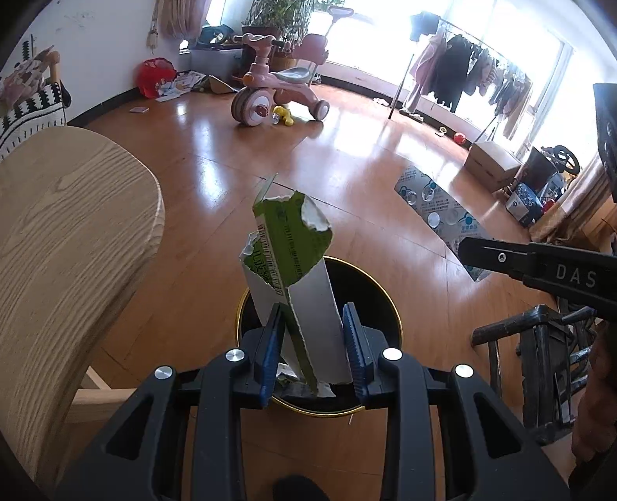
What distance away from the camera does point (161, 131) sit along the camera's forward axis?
1.01 metres

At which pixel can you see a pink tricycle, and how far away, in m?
[271, 91], 1.112 m

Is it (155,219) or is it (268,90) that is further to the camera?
(268,90)

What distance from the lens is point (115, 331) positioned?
0.43m

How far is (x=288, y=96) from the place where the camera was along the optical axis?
4.609 feet

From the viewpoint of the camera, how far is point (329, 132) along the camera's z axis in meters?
1.36

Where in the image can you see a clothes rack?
(467,71)

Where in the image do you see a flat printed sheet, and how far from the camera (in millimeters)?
[443,216], 170 millimeters

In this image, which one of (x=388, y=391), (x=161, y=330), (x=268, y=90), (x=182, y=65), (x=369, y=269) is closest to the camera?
(x=388, y=391)

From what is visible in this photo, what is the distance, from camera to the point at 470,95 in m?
1.46

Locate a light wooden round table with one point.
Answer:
(64, 239)

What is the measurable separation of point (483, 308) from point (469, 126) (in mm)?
2573

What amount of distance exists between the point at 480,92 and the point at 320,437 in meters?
2.62

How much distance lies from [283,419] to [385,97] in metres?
3.14

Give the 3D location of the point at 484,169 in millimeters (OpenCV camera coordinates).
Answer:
(1495, -692, 1559)

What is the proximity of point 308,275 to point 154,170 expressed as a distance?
3.316 ft

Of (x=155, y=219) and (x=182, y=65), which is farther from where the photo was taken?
(x=182, y=65)

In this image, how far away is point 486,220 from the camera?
48.26 inches

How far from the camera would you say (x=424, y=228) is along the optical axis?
96.0cm

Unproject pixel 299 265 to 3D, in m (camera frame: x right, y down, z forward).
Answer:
(-0.004, 0.006, 0.097)

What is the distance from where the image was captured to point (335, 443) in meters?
0.40
